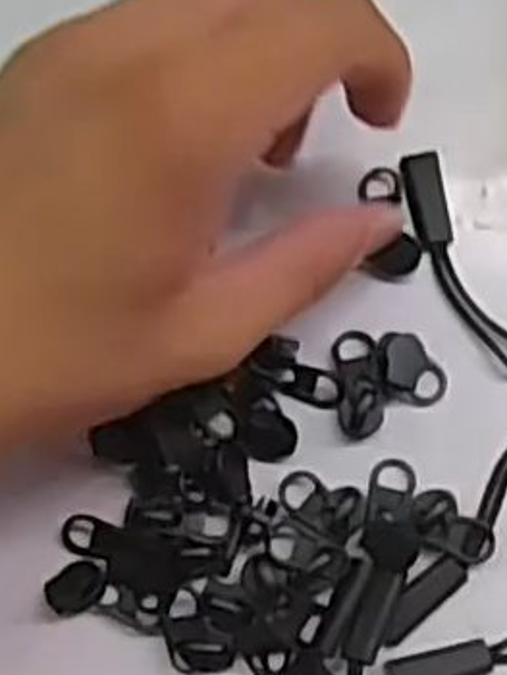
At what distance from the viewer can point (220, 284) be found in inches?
9.25

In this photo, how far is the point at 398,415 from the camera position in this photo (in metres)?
0.283

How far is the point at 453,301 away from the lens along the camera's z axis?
0.287m

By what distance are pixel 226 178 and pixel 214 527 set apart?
0.310ft

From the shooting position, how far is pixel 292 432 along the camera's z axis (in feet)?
0.918

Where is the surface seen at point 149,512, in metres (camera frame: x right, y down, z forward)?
(-0.024, 0.041, 0.277)

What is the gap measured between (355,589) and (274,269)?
0.080 m

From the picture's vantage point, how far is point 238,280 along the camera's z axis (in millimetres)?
238

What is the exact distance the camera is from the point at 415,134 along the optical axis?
29.3cm

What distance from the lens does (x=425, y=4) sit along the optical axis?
0.984ft

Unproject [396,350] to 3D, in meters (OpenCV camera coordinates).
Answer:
(0.034, 0.003, 0.277)

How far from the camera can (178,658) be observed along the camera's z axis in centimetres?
27.1

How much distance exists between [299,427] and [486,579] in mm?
57

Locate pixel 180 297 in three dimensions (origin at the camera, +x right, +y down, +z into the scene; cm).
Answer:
(-1.4, -0.8, 22.9)

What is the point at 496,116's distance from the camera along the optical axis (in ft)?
0.964

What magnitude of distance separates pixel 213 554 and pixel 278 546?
1.6cm

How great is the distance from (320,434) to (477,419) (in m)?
0.038

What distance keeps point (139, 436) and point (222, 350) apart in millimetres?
51
